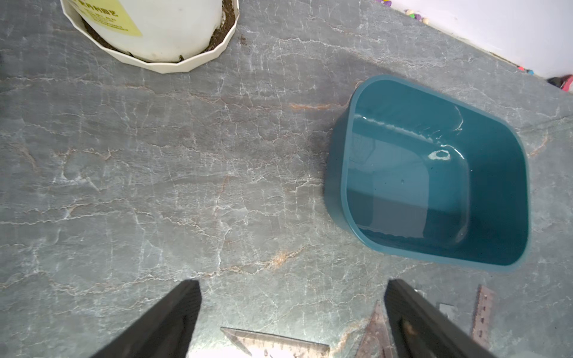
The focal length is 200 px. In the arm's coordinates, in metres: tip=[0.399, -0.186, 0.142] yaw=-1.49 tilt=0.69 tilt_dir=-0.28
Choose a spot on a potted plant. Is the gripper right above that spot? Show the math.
Potted plant: at (166, 36)
Going straight down, the gripper lands at: (255, 246)
Offset right in the picture ≈ -0.088 m
Offset up in the picture ≈ 0.179 m
Picture right, in the arm's axes = (cos(yaw), sin(yaw)) = (cos(-1.49), sin(-1.49)) = (0.081, -0.997)
Picture up, in the arm's axes = (-sin(yaw), cos(yaw)) = (0.997, 0.081)
Move = offset right × picture right + offset up × picture up = -0.088 × (0.081, -0.997) + 0.179 × (0.997, 0.081) = (0.171, 0.102) m
New position = tip + move = (0.399, -0.186) + (0.171, 0.102) = (0.570, -0.084) m
Length of the move = √(0.171² + 0.102²) = 0.199 m
Lined up (within 0.02 m)? 0.199 ≥ 0.02, so no
